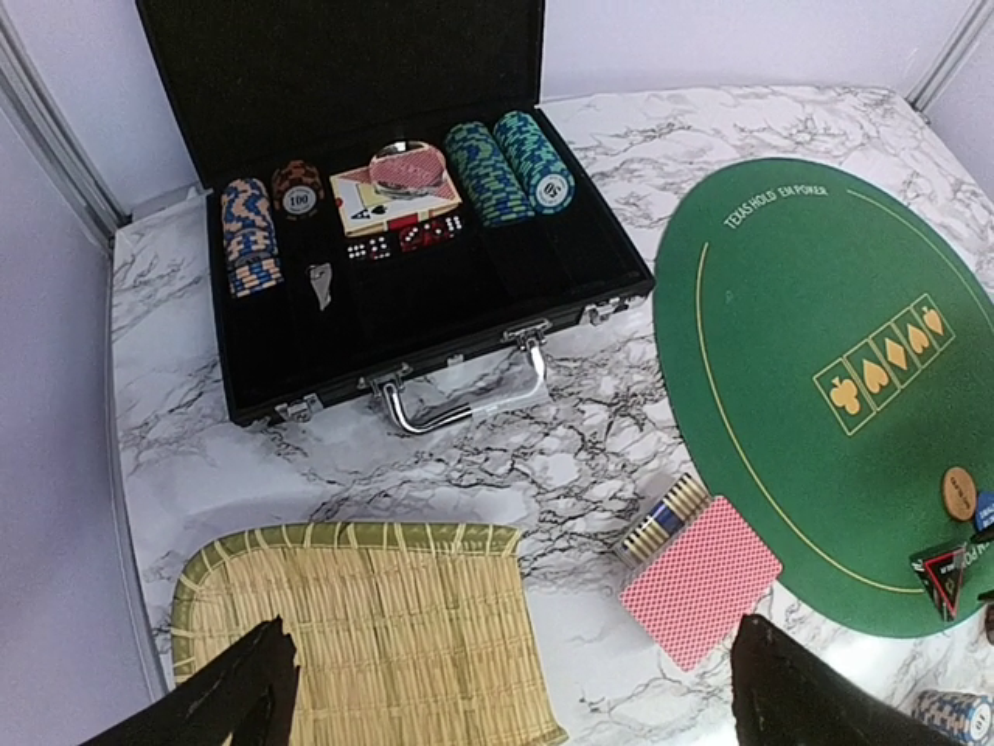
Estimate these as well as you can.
Figure out whether the black case at pixel column 319, row 81 lies left or right of the hand.
Left
How much further along its pointing direction must the tool tip go to reach the level of the black case at pixel column 319, row 81? Round it.
13 inches
Give the vertical distance between the gripper's pointing direction and the black case at pixel column 319, row 81 in the hand-mounted camera view. Round it.
6 inches up
